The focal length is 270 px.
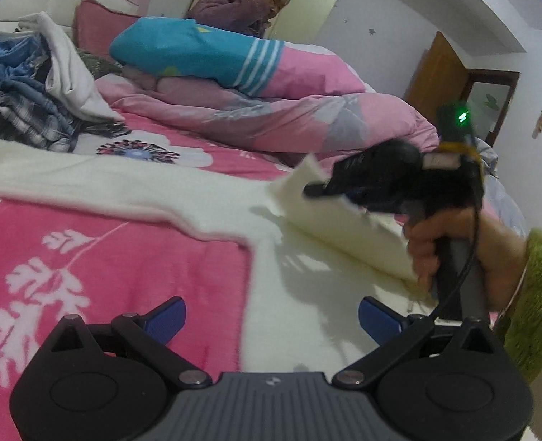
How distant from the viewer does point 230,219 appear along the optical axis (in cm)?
30.1

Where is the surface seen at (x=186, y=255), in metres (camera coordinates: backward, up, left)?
(-0.225, -0.030, 0.075)

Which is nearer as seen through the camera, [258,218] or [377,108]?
[258,218]

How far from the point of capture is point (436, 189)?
0.180m

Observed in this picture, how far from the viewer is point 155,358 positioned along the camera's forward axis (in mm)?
63

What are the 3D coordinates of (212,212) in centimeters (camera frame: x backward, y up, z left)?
(-29.7, 1.0, 6.7)

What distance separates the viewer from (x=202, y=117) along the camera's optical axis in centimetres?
53.4

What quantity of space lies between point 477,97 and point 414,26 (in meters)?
0.982

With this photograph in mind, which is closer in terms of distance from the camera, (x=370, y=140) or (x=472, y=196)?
(x=472, y=196)

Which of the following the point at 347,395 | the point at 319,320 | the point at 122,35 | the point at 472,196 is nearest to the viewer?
the point at 347,395

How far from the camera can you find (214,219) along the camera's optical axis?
0.939 ft

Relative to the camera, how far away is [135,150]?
15.13 inches

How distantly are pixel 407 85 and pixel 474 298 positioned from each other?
2678mm

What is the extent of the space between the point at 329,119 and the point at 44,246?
61.8 centimetres

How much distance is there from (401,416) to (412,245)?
177mm

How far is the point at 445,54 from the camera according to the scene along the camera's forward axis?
5.787 ft

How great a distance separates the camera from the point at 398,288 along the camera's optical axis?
31.5 centimetres

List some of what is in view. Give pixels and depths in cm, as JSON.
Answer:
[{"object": "pink floral bed sheet", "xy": [90, 263], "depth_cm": 16.6}, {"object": "bunched pink duvet", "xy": [270, 112], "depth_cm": 54.9}, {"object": "wooden door", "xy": [434, 73], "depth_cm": 187.9}, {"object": "turquoise striped pillow", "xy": [184, 51], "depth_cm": 52.0}, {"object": "person", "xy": [241, 8], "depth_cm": 75.7}, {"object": "cream fleecy garment", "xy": [126, 184], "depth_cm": 25.8}]
